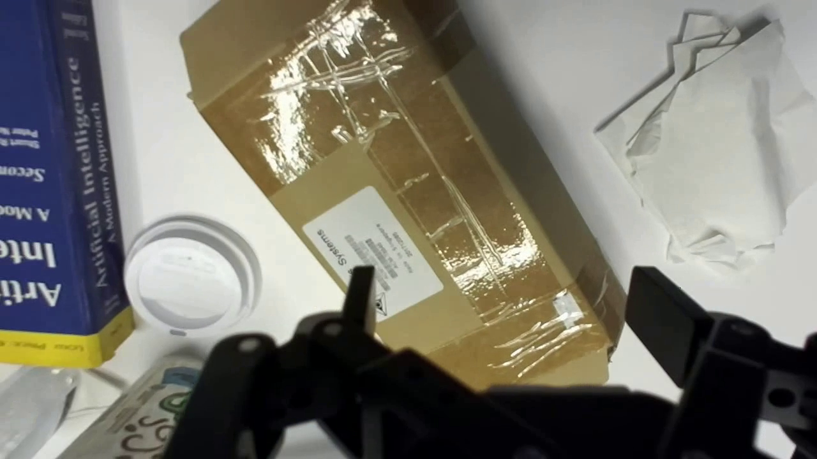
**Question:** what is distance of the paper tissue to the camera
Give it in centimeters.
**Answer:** Looks like 29.4 cm.

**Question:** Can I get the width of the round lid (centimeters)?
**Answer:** Something like 8.5 cm.

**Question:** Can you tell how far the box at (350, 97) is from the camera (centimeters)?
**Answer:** The box at (350, 97) sits about 22.8 cm away.

